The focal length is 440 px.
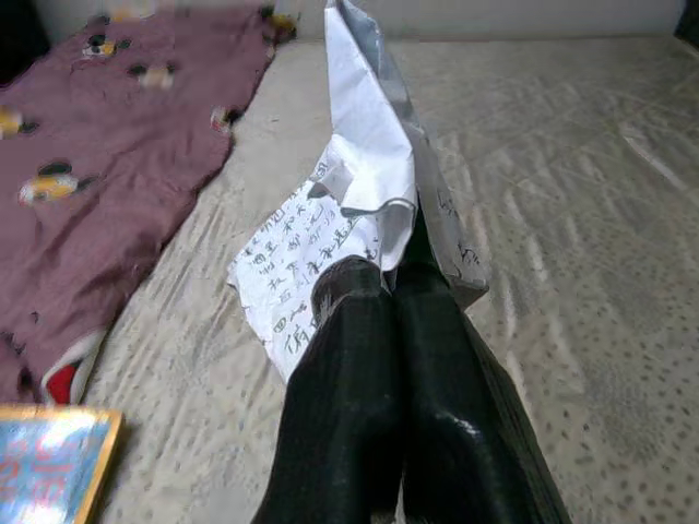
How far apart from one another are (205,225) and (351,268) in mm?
642

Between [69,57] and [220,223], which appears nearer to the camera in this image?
[220,223]

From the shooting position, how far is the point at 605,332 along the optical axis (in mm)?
514

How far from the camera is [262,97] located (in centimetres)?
102.8

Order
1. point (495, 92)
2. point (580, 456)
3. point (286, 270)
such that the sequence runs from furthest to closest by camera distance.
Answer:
point (495, 92) > point (580, 456) > point (286, 270)

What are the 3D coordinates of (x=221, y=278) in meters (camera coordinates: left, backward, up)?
(0.173, -0.604, -0.028)

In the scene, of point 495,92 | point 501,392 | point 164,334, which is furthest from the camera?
point 495,92

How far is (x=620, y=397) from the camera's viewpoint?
1.490 ft

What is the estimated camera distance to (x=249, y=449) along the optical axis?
0.431 metres

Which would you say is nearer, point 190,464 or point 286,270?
point 286,270

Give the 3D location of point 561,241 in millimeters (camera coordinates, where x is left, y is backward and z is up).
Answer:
(-308, -634, 25)

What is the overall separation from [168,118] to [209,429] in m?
0.704

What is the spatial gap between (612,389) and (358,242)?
0.461 metres

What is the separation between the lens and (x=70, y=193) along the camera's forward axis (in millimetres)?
743

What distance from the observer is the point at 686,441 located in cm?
42.0

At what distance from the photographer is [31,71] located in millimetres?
1112

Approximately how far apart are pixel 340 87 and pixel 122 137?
899 mm

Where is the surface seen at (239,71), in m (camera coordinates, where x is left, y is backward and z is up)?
(0.269, -1.097, 0.467)

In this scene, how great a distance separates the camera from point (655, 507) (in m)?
0.380

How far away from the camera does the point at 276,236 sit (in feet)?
0.512

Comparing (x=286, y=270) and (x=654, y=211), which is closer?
(x=286, y=270)

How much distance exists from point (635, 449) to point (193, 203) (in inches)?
26.40

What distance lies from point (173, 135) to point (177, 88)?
22.8 centimetres
